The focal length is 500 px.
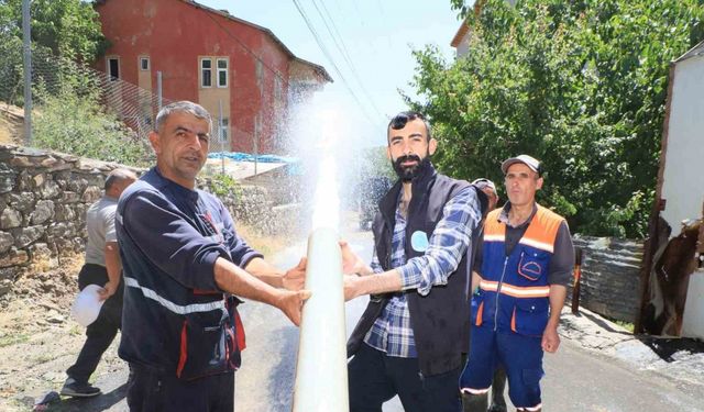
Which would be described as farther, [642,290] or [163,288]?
[642,290]

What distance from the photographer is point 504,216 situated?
3564 millimetres

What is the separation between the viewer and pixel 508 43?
10.4 m

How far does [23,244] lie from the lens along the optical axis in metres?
5.93

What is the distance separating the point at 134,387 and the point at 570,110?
978cm

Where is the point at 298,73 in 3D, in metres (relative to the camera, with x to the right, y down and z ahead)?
(-3.95, -9.85, 36.66)

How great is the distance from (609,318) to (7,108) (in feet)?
43.6

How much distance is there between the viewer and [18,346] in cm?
491

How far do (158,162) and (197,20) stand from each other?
3077cm

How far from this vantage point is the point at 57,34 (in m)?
27.8

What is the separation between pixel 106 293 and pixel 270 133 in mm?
29674

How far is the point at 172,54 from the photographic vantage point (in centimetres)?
3017

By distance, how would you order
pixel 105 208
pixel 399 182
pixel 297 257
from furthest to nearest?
pixel 297 257
pixel 105 208
pixel 399 182

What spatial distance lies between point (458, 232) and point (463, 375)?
1.58 m

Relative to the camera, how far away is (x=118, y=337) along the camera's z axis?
5539 mm

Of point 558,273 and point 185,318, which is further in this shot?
point 558,273

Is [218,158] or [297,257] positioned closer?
[297,257]

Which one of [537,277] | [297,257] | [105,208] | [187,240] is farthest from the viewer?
[297,257]

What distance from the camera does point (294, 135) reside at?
118 feet

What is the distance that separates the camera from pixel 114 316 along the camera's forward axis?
4.10 m

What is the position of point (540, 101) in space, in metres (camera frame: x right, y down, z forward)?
(3.62, -2.00, 9.49)

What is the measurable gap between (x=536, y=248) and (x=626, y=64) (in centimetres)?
778

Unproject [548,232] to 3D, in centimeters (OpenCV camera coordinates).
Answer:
(133, 18, 335)
